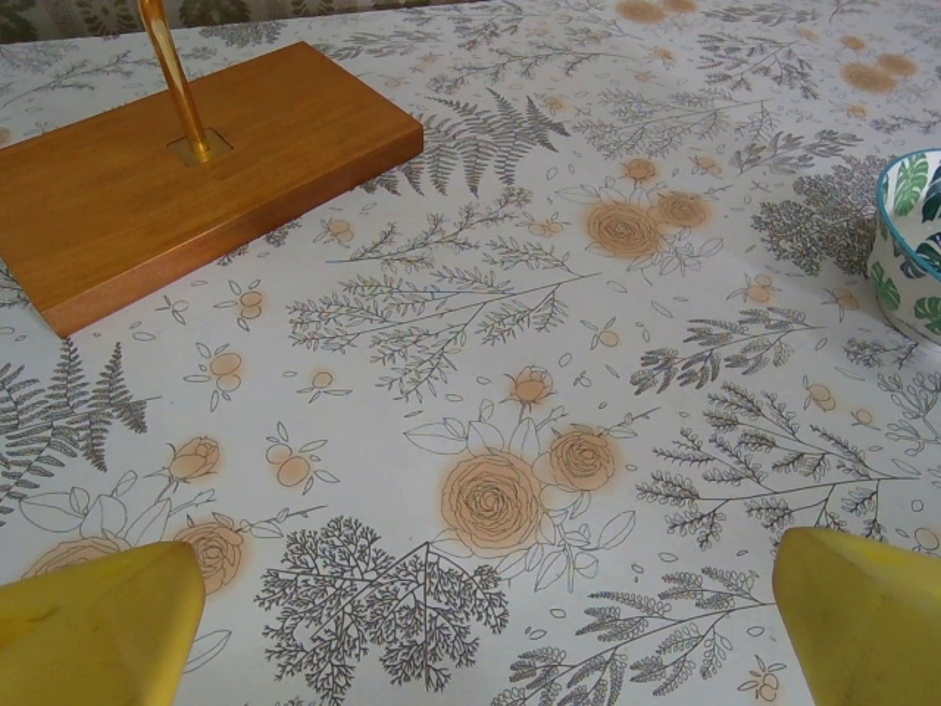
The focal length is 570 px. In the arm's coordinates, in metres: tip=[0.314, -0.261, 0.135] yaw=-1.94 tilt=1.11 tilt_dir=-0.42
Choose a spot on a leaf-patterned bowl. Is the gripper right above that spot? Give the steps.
Leaf-patterned bowl: pixel (906, 249)
Going straight down, the gripper lands at: (451, 676)
Error right in the image ≈ 0.186 m
Error up in the image ≈ 0.151 m
Image right, in the arm's axes = (cos(yaw), sin(yaw)) = (cos(-1.94), sin(-1.94)) = (-0.361, -0.933)
Image up, in the arm's axes = (-sin(yaw), cos(yaw)) = (0.933, -0.361)
Move = error right · image right + error up · image up = 0.186 · (-0.361, -0.933) + 0.151 · (0.933, -0.361) = (0.074, -0.228) m
New position = tip + move = (0.314, -0.261) + (0.074, -0.228) = (0.388, -0.489) m
Length of the move = √(0.074² + (-0.228)²) = 0.240 m
Lined up (within 0.02 m)? 0.240 ≥ 0.02, so no
